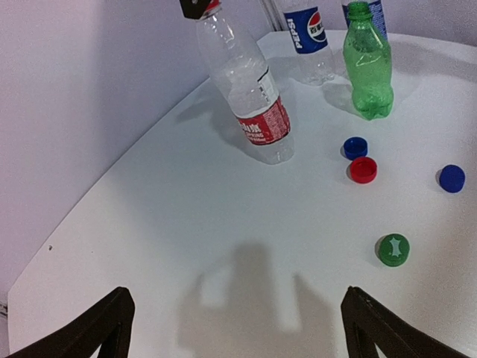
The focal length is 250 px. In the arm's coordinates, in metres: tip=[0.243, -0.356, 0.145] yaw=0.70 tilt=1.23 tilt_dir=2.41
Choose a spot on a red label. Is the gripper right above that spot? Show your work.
Red label: at (265, 128)
Going straight down, the gripper lands at: (294, 340)
Offset right in the picture ≈ 0.007 m, ignoring height (the point only appears left of the landing spot because of the viewpoint)
Offset up in the picture ≈ 0.211 m
Picture right, in the arm's axes = (cos(yaw), sin(yaw)) = (cos(0.70), sin(0.70)) = (0.765, 0.644)
Picture up, in the arm's axes = (-sin(yaw), cos(yaw)) = (-0.644, 0.765)
Move = offset right * picture right + offset up * picture up = 0.007 * (0.765, 0.644) + 0.211 * (-0.644, 0.765) = (-0.131, 0.166) m
Target = tip + move = (0.243, -0.356) + (-0.131, 0.166) = (0.112, -0.190) m
Distance to move = sqrt((-0.131)^2 + 0.166^2) = 0.211 m
Lined up (within 0.02 m)? 0.211 >= 0.02, so no
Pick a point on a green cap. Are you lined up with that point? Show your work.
Green cap: at (395, 247)
Going straight down, the gripper lands at: (294, 340)
Offset right in the picture ≈ 0.104 m
Offset up in the picture ≈ 0.060 m
Picture right, in the arm's axes = (cos(yaw), sin(yaw)) = (cos(0.70), sin(0.70)) = (0.765, 0.644)
Picture up, in the arm's axes = (-sin(yaw), cos(yaw)) = (-0.644, 0.765)
Move = offset right * picture right + offset up * picture up = 0.104 * (0.765, 0.644) + 0.060 * (-0.644, 0.765) = (0.041, 0.113) m
Target = tip + move = (0.243, -0.356) + (0.041, 0.113) = (0.284, -0.243) m
Distance to move = sqrt(0.041^2 + 0.113^2) = 0.120 m
Lined up (within 0.02 m)? 0.120 >= 0.02, so no
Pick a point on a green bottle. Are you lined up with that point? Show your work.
Green bottle: at (367, 51)
Going straight down, the gripper lands at: (294, 340)
Offset right in the picture ≈ 0.149 m
Offset up in the picture ≈ 0.246 m
Picture right, in the arm's axes = (cos(yaw), sin(yaw)) = (cos(0.70), sin(0.70)) = (0.765, 0.644)
Picture up, in the arm's axes = (-sin(yaw), cos(yaw)) = (-0.644, 0.765)
Move = offset right * picture right + offset up * picture up = 0.149 * (0.765, 0.644) + 0.246 * (-0.644, 0.765) = (-0.044, 0.284) m
Target = tip + move = (0.243, -0.356) + (-0.044, 0.284) = (0.199, -0.072) m
Distance to move = sqrt((-0.044)^2 + 0.284^2) = 0.287 m
Lined up (within 0.02 m)? 0.287 >= 0.02, so no
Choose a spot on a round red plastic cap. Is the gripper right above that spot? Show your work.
Round red plastic cap: at (363, 167)
Going straight down, the gripper lands at: (294, 340)
Offset right in the picture ≈ 0.105 m
Offset up in the picture ≈ 0.165 m
Picture right, in the arm's axes = (cos(yaw), sin(yaw)) = (cos(0.70), sin(0.70)) = (0.765, 0.644)
Picture up, in the arm's axes = (-sin(yaw), cos(yaw)) = (-0.644, 0.765)
Move = offset right * picture right + offset up * picture up = 0.105 * (0.765, 0.644) + 0.165 * (-0.644, 0.765) = (-0.026, 0.194) m
Target = tip + move = (0.243, -0.356) + (-0.026, 0.194) = (0.217, -0.162) m
Distance to move = sqrt((-0.026)^2 + 0.194^2) = 0.196 m
Lined up (within 0.02 m)? 0.196 >= 0.02, so no
